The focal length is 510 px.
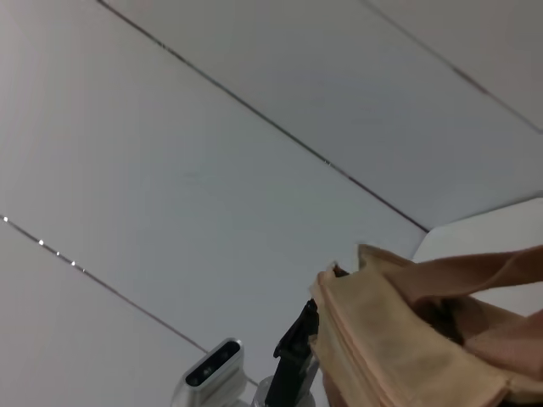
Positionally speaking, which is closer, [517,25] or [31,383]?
[517,25]

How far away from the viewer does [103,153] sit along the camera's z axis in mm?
901

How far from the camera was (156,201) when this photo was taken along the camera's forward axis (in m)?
0.906

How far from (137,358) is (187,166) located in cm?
33.8

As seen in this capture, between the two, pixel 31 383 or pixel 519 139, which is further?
pixel 31 383

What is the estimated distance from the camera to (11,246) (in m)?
0.850

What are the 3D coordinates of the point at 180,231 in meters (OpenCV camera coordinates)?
(-0.171, 0.046, 0.906)

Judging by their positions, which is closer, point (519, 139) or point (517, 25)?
point (517, 25)

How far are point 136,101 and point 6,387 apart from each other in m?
0.516

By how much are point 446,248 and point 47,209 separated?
26.41 inches

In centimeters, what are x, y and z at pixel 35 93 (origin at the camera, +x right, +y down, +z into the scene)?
(-41.6, -19.2, 89.3)

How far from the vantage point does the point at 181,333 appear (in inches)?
34.70

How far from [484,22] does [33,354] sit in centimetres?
80.1

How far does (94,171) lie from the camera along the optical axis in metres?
0.893

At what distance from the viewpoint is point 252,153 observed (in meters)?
0.953

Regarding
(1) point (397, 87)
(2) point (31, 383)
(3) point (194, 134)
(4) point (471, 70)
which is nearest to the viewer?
(4) point (471, 70)

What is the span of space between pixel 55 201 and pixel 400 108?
0.583 meters

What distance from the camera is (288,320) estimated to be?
919 millimetres

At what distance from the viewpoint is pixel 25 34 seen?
35.54 inches

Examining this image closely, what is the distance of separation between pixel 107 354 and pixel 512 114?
0.706m

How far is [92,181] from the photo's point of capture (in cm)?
89.0

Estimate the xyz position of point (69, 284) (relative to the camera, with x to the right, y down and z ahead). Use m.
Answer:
(-0.344, 0.132, 0.858)

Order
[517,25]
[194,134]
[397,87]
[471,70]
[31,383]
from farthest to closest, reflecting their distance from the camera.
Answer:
[194,134], [31,383], [397,87], [471,70], [517,25]
